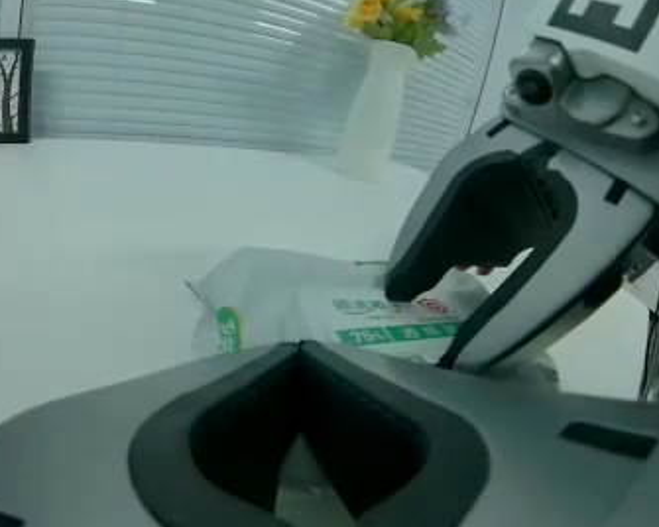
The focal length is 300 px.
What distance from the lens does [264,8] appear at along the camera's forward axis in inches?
15.19

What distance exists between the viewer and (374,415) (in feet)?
0.26

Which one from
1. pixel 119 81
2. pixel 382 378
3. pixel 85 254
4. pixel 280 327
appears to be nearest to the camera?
pixel 382 378

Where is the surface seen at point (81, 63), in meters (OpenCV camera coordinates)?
(-0.383, -0.295, 0.297)

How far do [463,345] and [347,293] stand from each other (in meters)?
0.06

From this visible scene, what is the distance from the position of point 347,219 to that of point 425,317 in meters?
0.22

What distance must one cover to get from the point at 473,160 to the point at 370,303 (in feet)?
0.29

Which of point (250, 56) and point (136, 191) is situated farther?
point (250, 56)

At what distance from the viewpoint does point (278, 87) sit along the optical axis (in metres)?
0.49

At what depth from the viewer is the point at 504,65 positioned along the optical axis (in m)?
0.76

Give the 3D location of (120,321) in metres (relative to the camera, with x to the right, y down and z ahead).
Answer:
(-0.116, 0.037, 0.146)

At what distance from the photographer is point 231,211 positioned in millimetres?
291

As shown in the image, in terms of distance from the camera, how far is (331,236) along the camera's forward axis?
306 millimetres

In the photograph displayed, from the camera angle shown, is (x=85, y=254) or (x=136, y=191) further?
(x=136, y=191)

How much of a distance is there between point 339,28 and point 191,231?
20.13 inches

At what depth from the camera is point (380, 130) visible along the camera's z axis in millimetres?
466

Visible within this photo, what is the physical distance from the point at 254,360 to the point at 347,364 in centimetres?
3.0

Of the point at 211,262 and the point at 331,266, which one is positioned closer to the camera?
the point at 331,266

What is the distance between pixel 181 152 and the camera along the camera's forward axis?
1.306ft

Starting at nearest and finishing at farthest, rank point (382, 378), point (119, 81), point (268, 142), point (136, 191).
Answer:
1. point (382, 378)
2. point (136, 191)
3. point (119, 81)
4. point (268, 142)

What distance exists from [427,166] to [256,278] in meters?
0.80

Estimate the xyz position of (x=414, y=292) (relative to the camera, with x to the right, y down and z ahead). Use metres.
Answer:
(0.044, 0.015, 0.154)

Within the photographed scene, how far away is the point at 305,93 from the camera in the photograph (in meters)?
0.52
